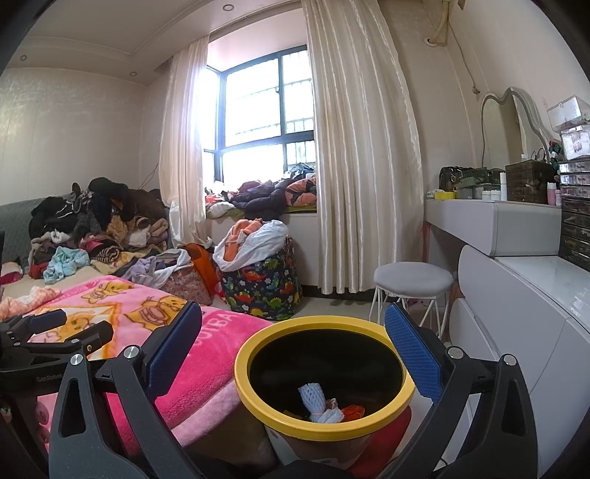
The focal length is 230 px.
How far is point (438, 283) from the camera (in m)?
0.696
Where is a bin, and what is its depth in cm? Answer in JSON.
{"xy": [347, 355], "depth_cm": 39.1}
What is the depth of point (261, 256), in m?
1.264
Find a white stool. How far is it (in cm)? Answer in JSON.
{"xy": [408, 280], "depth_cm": 77.6}
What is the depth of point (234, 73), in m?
2.353
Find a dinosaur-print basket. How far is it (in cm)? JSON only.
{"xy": [265, 290], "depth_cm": 130.8}
